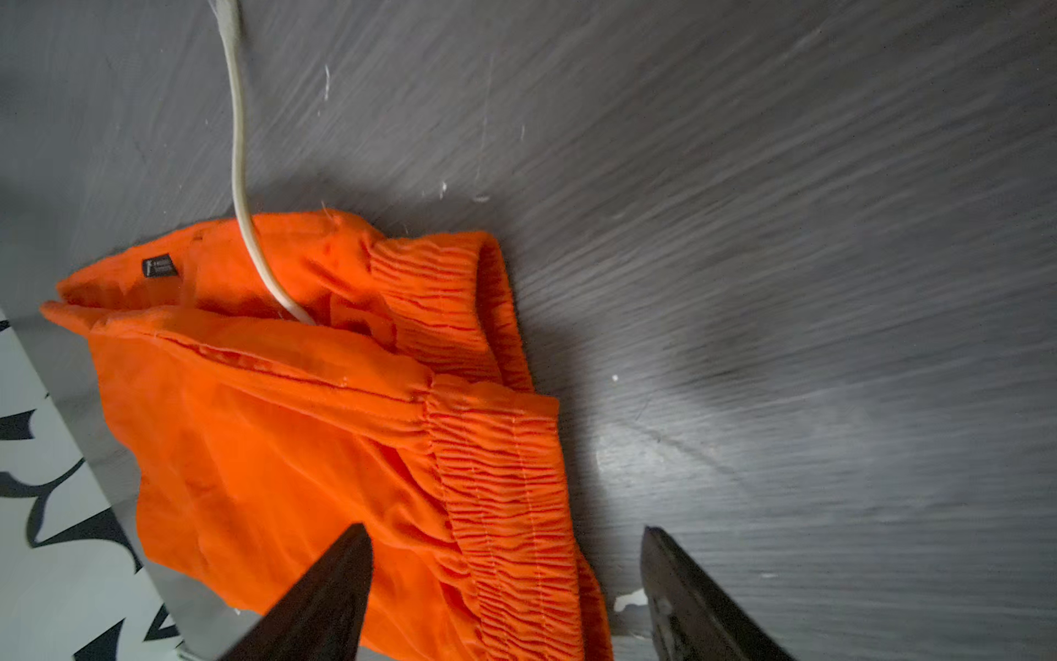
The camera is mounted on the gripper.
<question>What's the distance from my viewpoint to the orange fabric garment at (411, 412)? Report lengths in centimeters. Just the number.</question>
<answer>13.3</answer>
